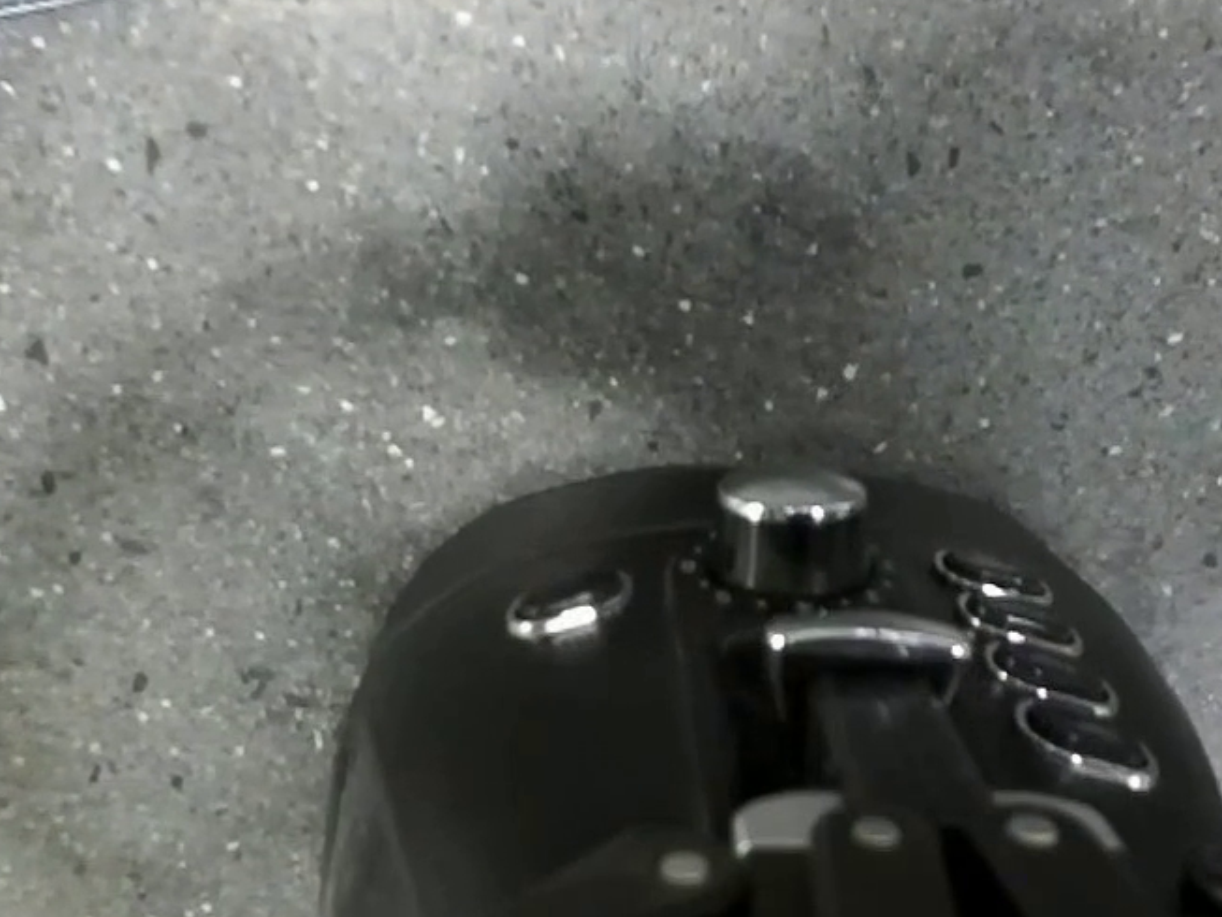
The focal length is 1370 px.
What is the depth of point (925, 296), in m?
0.263
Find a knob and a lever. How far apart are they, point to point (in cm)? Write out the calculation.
Knob: pixel (794, 534), depth ~ 19.8 cm
Lever: pixel (867, 642), depth ~ 18.0 cm
Gap in the image plane ~ 1.7 cm
Depth gap = 19.8 - 18.0 = 1.8 cm
Straight-line distance = sqrt(gap in the image plane**2 + depth gap**2) = sqrt(1.7**2 + 1.8**2) = 2.5 cm
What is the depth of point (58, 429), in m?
0.260
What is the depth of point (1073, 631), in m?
0.217
